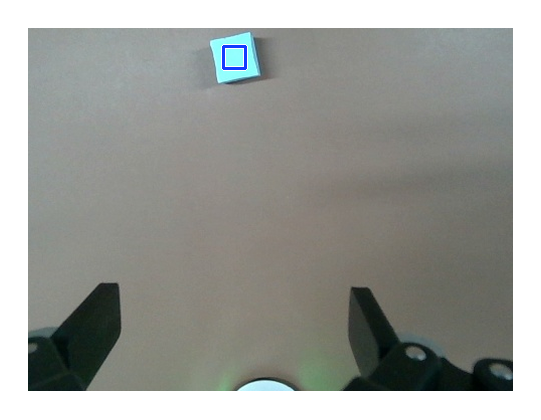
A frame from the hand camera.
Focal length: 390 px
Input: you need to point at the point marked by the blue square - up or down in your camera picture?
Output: up
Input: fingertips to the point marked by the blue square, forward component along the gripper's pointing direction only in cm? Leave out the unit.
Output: 39.3
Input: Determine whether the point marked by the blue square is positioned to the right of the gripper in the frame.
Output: no
